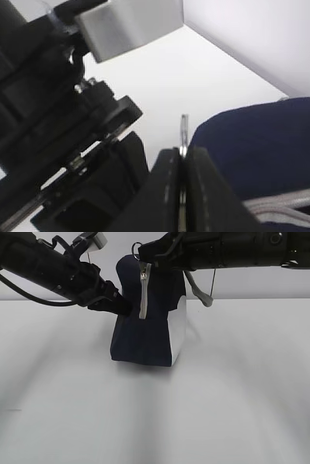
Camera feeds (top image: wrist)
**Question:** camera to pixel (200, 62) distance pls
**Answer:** 72 centimeters.

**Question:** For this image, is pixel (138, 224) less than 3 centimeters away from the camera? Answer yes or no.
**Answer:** No.

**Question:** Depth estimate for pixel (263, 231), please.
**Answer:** 7 centimeters.

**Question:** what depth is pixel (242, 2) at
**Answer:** 68 centimeters.

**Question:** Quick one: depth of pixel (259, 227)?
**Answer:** 8 centimeters.

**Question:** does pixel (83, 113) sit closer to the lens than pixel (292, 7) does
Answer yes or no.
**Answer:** Yes.

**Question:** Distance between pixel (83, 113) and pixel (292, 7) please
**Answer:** 47 centimeters.

